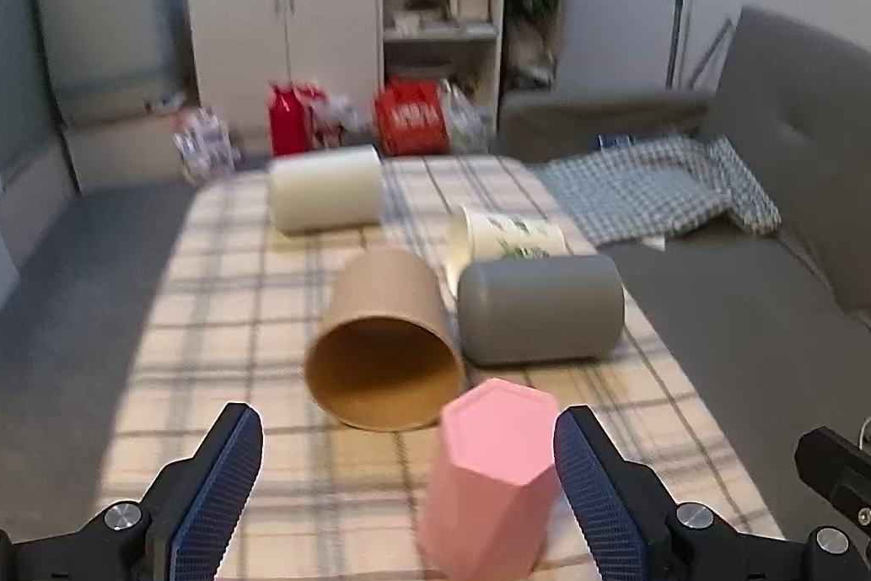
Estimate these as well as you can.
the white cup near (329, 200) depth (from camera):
18.3 inches
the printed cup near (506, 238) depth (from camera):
14.8 inches
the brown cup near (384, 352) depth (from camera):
14.1 inches
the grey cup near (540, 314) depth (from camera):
12.4 inches
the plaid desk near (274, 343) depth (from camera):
14.5 inches
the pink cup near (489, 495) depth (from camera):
7.1 inches
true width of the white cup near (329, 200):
3.0 inches
